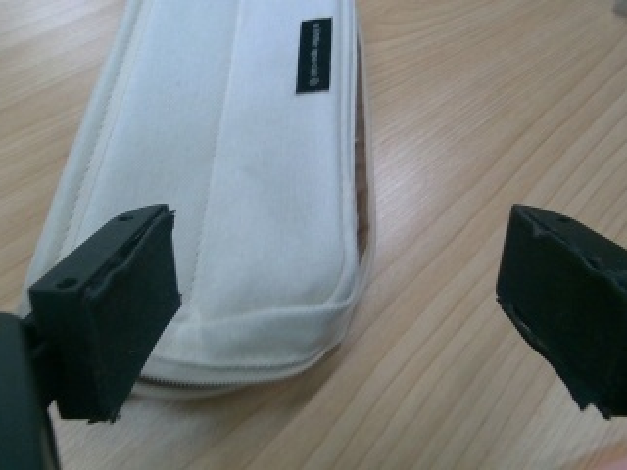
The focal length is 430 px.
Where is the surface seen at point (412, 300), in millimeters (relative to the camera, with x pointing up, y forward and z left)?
(-26, 171, -40)

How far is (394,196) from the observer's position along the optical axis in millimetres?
192

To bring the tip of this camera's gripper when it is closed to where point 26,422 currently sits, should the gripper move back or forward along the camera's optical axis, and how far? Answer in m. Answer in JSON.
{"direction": "back", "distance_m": 0.062}

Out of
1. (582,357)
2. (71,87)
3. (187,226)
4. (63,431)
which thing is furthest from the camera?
(71,87)

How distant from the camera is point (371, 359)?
15.9cm

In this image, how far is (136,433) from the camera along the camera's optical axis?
14.0 centimetres

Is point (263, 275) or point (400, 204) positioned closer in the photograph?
point (263, 275)

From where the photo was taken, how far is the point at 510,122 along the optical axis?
0.722 ft

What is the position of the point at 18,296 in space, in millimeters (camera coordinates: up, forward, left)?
(-23, 156, 110)

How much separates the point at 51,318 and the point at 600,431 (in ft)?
0.595

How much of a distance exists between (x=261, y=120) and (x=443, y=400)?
138 mm

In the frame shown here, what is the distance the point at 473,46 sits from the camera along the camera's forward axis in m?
0.244

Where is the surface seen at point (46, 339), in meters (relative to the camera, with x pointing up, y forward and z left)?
(-0.017, 0.069, 0.044)

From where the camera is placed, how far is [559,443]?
0.499 ft

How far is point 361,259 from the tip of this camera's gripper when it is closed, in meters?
0.056

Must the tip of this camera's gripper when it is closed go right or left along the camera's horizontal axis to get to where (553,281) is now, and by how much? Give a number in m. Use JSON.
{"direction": "right", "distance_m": 0.038}

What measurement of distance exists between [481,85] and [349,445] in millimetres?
193

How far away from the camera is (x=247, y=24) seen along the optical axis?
22.1cm

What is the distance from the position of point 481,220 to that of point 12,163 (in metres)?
0.207

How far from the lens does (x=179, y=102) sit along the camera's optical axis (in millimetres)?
197

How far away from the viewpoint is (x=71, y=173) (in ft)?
0.584

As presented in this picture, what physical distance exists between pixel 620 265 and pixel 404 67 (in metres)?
0.185

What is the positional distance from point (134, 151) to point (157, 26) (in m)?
0.078

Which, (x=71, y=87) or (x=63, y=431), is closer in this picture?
(x=63, y=431)

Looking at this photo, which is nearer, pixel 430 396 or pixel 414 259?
pixel 430 396

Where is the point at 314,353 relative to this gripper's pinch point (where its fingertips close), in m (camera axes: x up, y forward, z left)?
(-0.035, 0.037, 0.009)

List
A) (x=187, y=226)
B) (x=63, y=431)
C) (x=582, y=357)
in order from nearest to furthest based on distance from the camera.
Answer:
(x=582, y=357), (x=63, y=431), (x=187, y=226)
